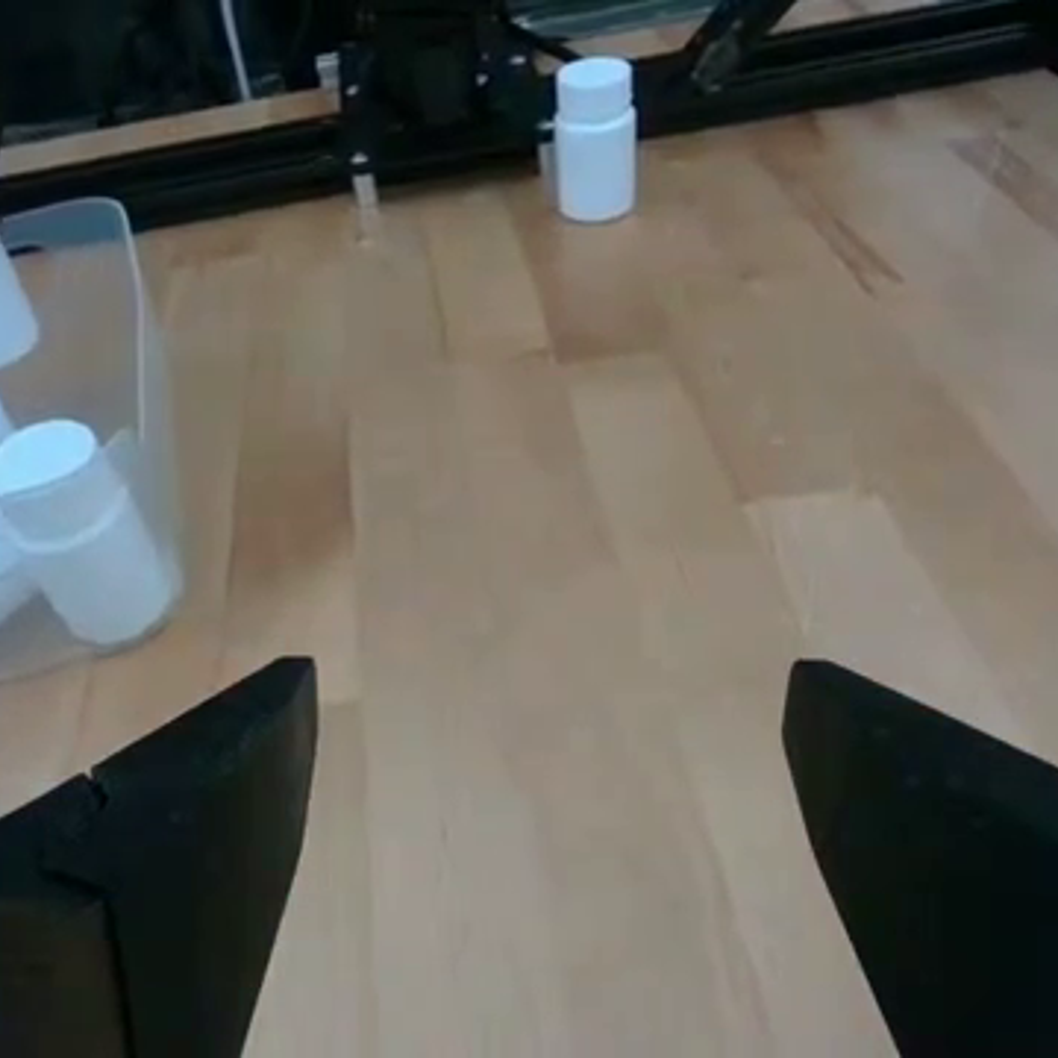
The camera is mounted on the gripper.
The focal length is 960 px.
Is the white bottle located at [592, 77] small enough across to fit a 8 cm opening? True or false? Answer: True.
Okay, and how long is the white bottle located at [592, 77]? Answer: Approx. 7.6 cm.
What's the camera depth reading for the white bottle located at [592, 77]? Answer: Approx. 45.2 cm.
